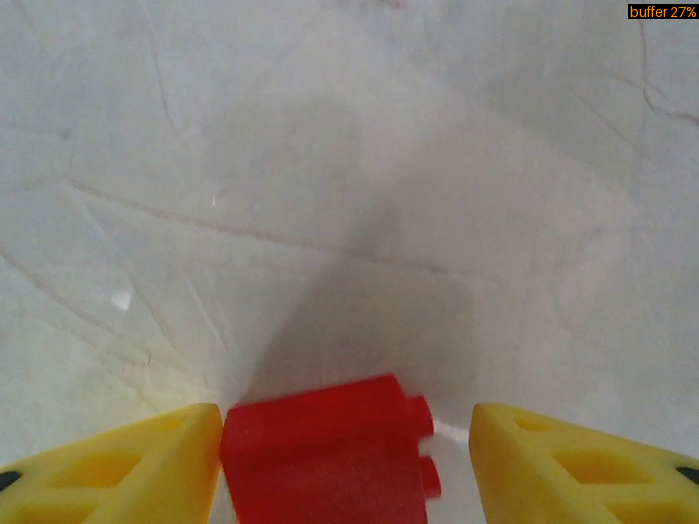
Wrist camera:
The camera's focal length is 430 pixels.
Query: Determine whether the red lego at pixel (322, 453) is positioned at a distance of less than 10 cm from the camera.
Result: Yep.
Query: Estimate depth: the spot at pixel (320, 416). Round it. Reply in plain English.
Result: Roughly 9 cm.
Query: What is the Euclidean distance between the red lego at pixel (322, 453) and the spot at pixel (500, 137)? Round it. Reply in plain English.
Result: My estimate is 7 cm.
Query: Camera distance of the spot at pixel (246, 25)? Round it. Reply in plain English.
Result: 8 cm.
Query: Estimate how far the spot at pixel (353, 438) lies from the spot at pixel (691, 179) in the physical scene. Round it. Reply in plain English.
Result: Best guess: 10 cm.
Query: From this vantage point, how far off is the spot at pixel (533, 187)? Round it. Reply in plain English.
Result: Close to 9 cm.
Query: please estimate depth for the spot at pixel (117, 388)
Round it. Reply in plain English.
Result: Maybe 9 cm.
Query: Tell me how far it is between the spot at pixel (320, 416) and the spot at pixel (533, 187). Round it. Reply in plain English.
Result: Somewhere around 7 cm.
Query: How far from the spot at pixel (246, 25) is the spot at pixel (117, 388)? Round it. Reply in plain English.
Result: Looks like 8 cm.
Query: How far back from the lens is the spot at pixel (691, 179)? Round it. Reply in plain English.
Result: Roughly 10 cm from the viewpoint.
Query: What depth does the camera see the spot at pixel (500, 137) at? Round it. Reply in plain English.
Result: Estimated at 9 cm.
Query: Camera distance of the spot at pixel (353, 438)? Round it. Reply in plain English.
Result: About 8 cm.
